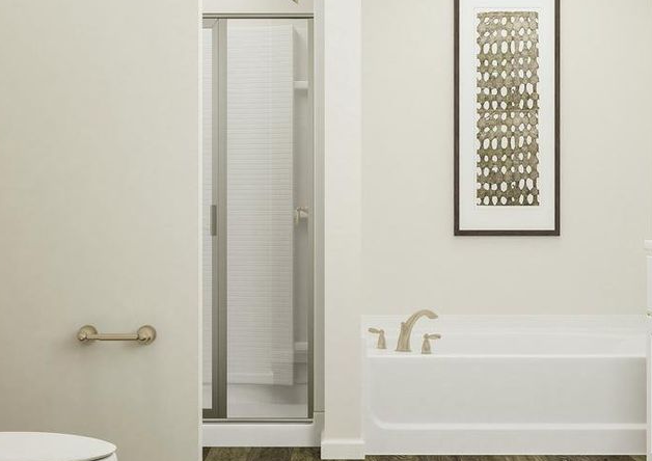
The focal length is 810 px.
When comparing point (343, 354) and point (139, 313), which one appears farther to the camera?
point (343, 354)

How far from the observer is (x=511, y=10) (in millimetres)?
4314

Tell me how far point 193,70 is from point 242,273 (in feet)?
6.10

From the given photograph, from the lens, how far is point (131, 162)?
6.80 feet

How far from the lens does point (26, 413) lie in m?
2.11

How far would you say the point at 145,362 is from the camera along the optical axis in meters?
2.10

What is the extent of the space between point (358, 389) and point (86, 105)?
197 centimetres

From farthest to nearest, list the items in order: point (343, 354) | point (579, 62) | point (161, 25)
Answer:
point (579, 62) → point (343, 354) → point (161, 25)

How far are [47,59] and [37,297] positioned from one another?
609 millimetres

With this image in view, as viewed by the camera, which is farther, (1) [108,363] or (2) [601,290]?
(2) [601,290]

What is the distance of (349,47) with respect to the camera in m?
3.56

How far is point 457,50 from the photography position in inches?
170

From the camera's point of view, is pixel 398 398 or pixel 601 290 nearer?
pixel 398 398

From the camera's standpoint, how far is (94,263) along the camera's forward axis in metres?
2.08

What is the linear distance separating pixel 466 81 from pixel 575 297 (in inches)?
51.3

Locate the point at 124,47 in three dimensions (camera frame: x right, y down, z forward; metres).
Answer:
(-0.52, -0.47, 2.06)

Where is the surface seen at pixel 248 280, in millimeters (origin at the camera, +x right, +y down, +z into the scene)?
(-366, 238, 3822)

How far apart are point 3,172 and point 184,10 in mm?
621

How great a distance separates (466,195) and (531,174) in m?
0.36

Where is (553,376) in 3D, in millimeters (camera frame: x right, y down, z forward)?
(1009, 645, 3574)

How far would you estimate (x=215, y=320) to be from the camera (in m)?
3.79

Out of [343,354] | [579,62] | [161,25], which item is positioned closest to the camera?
[161,25]

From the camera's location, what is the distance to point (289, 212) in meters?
3.83
